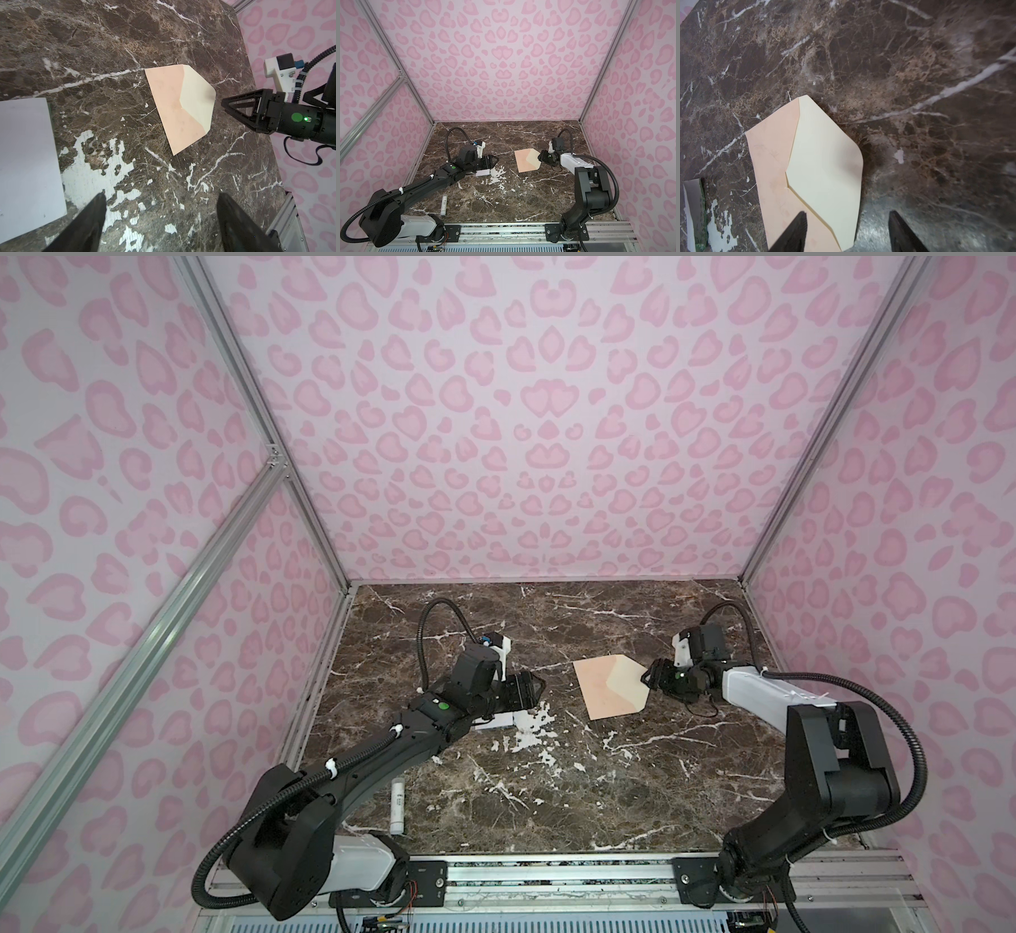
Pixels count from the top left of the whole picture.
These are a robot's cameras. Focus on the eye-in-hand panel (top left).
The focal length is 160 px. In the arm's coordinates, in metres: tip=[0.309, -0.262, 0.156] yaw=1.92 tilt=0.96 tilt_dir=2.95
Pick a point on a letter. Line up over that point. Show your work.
Letter: pixel (173, 108)
Spot straight below the gripper: (93, 184)
Error right in the image: about 0.136 m
Error up in the image: about 0.122 m
Image right, in the arm's axes = (cos(yaw), sin(yaw)) = (cos(1.92), sin(1.92)) = (-0.342, 0.940)
Image up, in the arm's axes = (-sin(yaw), cos(yaw)) = (-0.940, -0.342)
Move = error right * image right + error up * image up = 0.136 * (-0.342, 0.940) + 0.122 * (-0.940, -0.342) = (-0.161, 0.086) m
Goal = tip + move = (0.309, -0.262) + (-0.161, 0.086) = (0.148, -0.176) m
Length of the move = sqrt((-0.161)^2 + 0.086^2) = 0.183 m
Lined up to begin with (within 0.02 m)? 0.183 >= 0.02, so no
